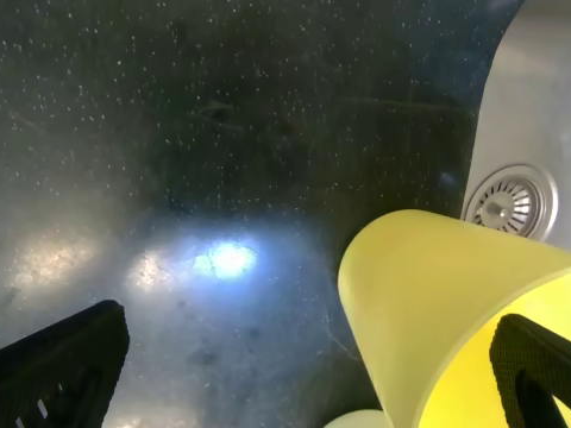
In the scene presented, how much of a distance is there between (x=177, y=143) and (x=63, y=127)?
0.036 m

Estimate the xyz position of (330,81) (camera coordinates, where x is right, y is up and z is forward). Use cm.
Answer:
(1.7, 4.9, 14.3)

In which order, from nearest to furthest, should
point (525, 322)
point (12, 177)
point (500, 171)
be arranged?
1. point (525, 322)
2. point (12, 177)
3. point (500, 171)

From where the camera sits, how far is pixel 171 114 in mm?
133

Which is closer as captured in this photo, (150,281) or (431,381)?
(431,381)

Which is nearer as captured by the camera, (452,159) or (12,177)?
(12,177)

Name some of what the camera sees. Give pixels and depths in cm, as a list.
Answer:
- yellow cup (439, 285): 9.9 cm

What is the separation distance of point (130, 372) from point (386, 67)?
13.3cm

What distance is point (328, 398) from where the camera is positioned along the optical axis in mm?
179

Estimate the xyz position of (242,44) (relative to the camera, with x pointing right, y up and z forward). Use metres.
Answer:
(-0.015, 0.058, 0.132)

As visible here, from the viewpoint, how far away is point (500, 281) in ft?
0.289

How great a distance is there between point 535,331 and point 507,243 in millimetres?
33

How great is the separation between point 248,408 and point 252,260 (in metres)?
0.069

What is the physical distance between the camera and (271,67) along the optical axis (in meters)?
0.137

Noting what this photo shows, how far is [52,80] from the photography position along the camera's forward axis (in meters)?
0.121

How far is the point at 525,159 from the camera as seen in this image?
0.176 metres

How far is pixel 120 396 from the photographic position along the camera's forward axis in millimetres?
62

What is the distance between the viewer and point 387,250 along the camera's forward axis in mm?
133
